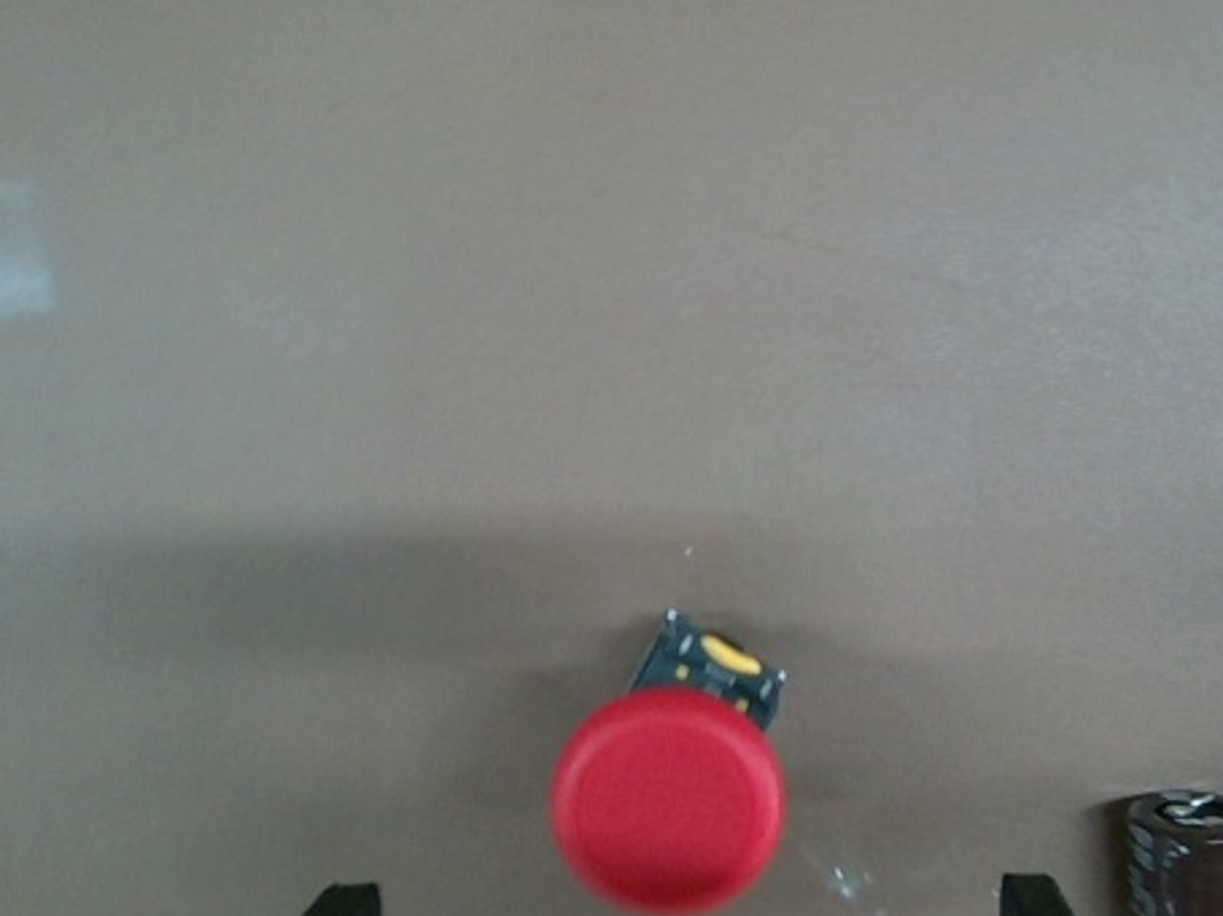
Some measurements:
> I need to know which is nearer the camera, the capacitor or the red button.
The red button.
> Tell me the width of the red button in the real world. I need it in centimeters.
3.9 centimeters.
